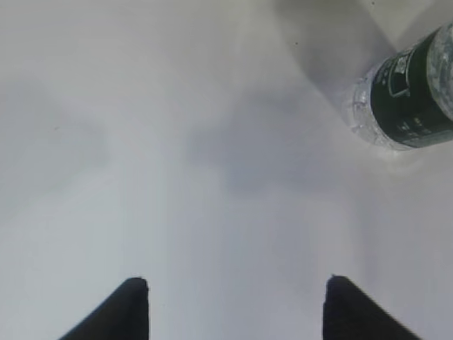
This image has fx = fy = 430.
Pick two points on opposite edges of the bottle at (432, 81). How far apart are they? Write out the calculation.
Actual span ≈ 5.1 cm
Endpoints: (422, 40), (447, 140)
Apparent span = √((447 - 422)² + (140 - 40)²) = 103 px
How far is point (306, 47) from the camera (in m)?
0.266
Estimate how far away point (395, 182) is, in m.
0.277
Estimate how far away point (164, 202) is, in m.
0.250
